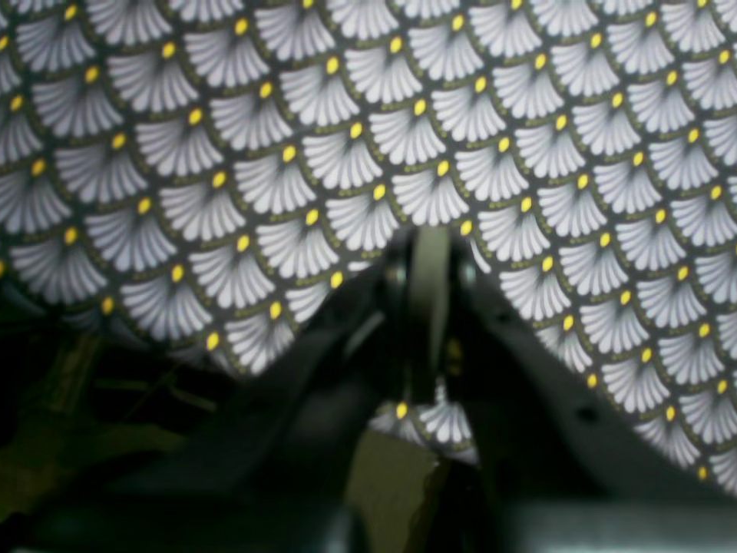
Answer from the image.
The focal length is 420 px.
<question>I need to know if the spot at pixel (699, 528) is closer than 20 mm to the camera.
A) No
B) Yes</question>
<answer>A) No</answer>
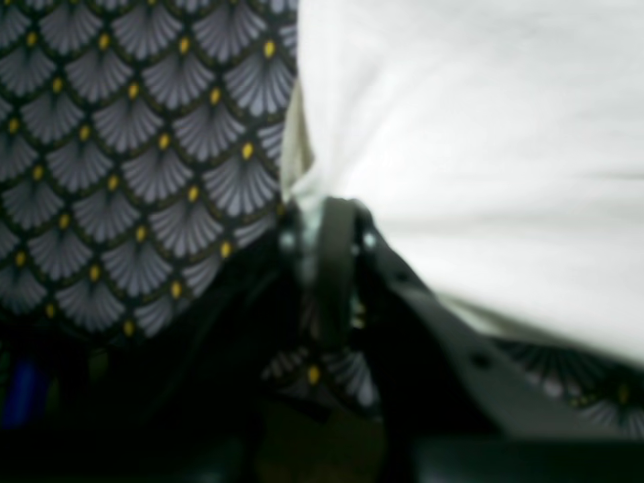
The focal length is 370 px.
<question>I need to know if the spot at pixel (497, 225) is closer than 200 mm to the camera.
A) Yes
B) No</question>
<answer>A) Yes</answer>
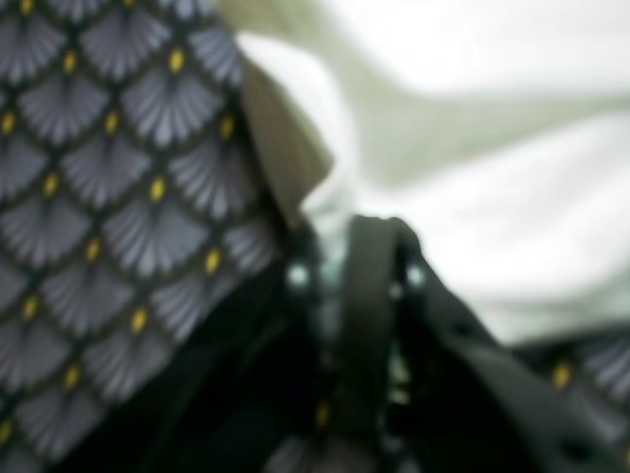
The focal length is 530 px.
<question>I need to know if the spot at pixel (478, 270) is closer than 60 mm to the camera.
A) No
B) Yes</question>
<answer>A) No</answer>
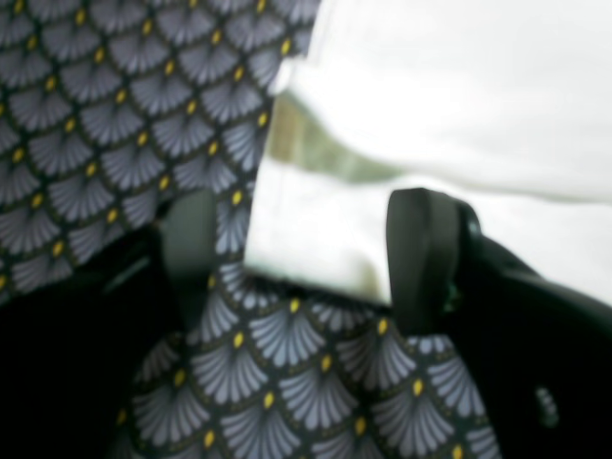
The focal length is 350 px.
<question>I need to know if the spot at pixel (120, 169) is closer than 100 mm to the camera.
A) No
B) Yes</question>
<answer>A) No</answer>
